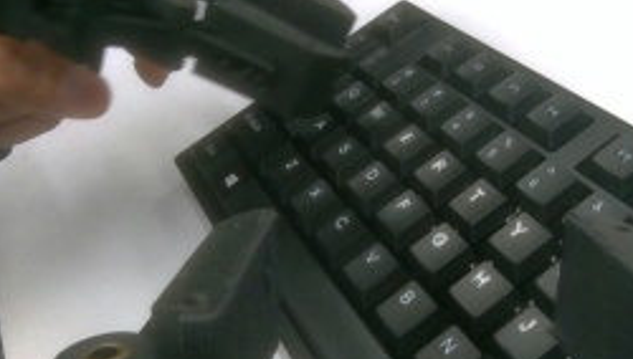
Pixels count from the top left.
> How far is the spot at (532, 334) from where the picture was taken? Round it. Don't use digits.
Thirteen centimetres.
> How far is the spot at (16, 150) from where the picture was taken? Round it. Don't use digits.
Thirty-two centimetres.
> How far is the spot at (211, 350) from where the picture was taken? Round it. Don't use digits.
Seven centimetres.
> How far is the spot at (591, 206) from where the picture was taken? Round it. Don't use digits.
Fifteen centimetres.
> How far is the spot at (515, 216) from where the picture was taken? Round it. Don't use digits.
Sixteen centimetres.
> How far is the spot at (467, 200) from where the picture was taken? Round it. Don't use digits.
Seventeen centimetres.
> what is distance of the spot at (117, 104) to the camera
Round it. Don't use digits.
Thirty-two centimetres.
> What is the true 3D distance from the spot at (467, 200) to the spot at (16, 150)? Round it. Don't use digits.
Twenty-six centimetres.
